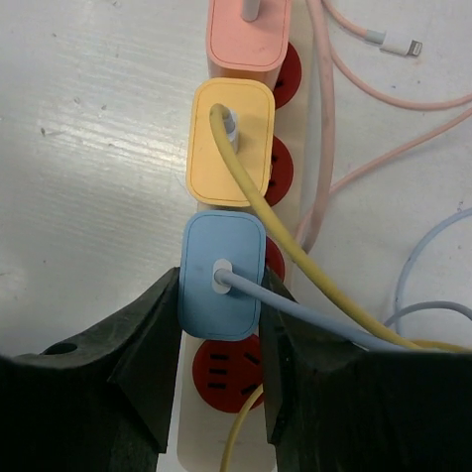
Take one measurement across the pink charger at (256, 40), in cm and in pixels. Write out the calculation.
Real span ≈ 2.6 cm
Opposite edges: (206, 36), (287, 43)
Span in the image = √((287 − 206)² + (43 − 36)²) = 81 px
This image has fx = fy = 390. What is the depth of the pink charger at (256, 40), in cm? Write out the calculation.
Distance = focal length × real span / span in the image = 390 × 2.6 / 81 = 12.5 cm
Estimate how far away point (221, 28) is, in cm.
12.1
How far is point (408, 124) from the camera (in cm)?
19.9
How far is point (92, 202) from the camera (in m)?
0.192
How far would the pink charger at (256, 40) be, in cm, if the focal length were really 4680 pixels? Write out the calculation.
Distance = focal length × real span / span in the image = 4680 × 2.6 / 81 = 150.2 cm
